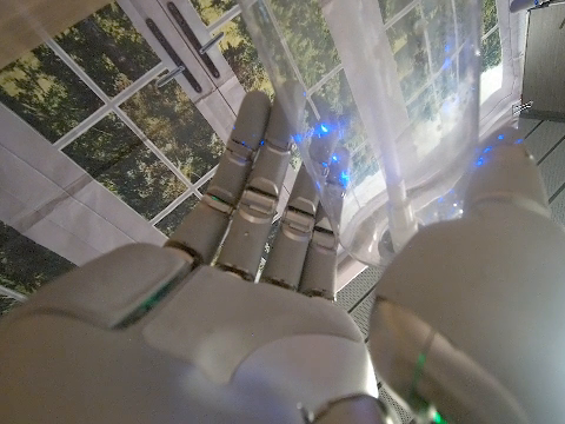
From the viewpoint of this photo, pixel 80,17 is 45.4 centimetres away.
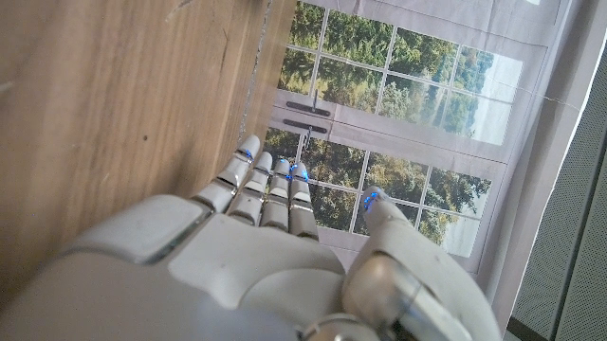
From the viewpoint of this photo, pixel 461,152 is 65.0 centimetres away.
